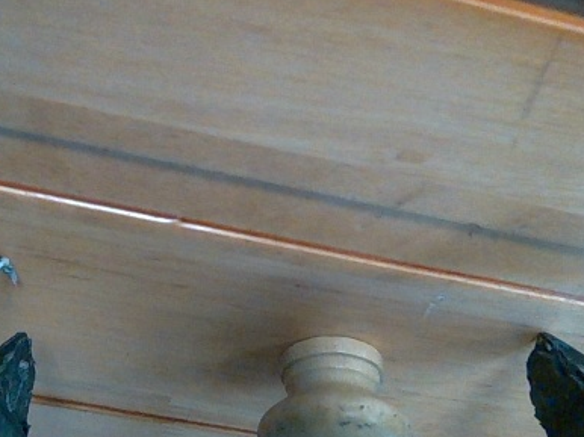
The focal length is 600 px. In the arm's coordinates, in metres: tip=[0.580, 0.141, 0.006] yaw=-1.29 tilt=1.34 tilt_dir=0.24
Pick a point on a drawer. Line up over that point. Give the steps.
Drawer: at (192, 191)
Spot straight below the gripper: (268, 347)
Error right in the image ≈ -0.017 m
Error up in the image ≈ 0.004 m
Image right, in the arm's axes = (cos(yaw), sin(yaw)) = (cos(-1.29), sin(-1.29)) = (0.277, -0.961)
Image up, in the arm's axes = (-sin(yaw), cos(yaw)) = (0.961, 0.277)
Move = error right × image right + error up × image up = -0.017 × (0.277, -0.961) + 0.004 × (0.961, 0.277) = (-0.001, 0.017) m
Goal = tip + move = (0.580, 0.141) + (-0.001, 0.017) = (0.579, 0.158) m
Distance to move = √((-0.001)² + 0.017²) = 0.017 m
Lined up before the move (within 0.02 m)? 0.017 < 0.02, so yes
